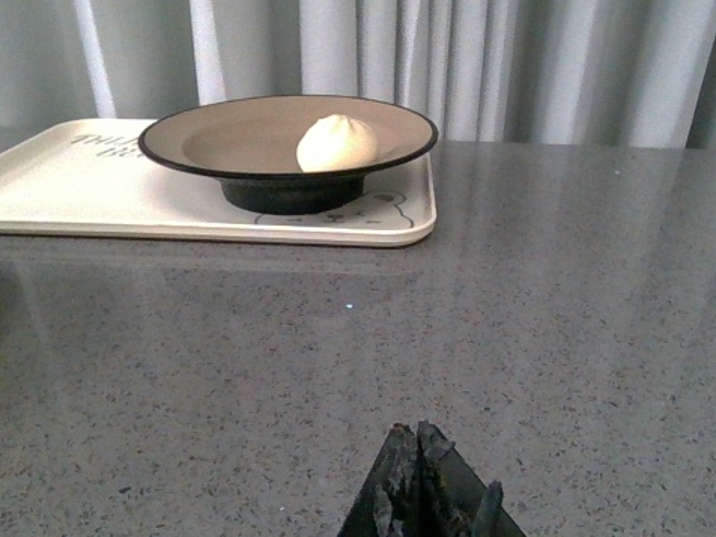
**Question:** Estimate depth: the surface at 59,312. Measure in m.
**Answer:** I'd say 0.325 metres.

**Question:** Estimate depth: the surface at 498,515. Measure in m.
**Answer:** I'd say 0.076 metres.

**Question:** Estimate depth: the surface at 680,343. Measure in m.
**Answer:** I'd say 0.306 metres.

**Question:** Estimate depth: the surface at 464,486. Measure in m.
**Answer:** I'd say 0.079 metres.

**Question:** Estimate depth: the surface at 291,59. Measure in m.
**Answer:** I'd say 0.638 metres.

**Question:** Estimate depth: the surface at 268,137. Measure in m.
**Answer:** I'd say 0.538 metres.

